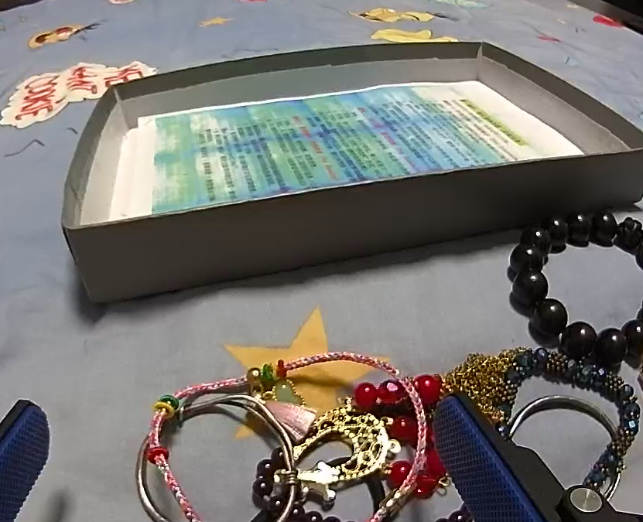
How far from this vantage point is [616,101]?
14.58 inches

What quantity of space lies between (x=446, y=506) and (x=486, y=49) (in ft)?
1.113

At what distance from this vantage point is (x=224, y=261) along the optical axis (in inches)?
6.84

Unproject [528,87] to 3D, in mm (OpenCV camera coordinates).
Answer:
(157, -125, 312)

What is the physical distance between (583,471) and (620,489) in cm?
1.8

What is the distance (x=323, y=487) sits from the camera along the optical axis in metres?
0.128

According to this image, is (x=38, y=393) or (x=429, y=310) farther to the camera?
(x=429, y=310)

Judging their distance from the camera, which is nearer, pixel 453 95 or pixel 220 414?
pixel 220 414

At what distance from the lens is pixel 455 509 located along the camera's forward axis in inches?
5.02

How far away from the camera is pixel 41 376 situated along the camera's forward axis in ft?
0.467

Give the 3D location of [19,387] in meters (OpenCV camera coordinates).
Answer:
(-0.103, 0.044, 0.136)

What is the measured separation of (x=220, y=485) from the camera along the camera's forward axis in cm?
12.6

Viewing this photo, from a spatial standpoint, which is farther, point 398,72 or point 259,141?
point 398,72

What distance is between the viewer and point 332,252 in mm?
185

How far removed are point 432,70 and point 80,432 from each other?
0.343 meters

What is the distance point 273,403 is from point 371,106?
241mm

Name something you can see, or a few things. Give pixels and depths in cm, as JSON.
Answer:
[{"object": "grey box", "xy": [358, 230], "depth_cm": 18.2}]

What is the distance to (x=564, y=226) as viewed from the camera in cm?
19.8
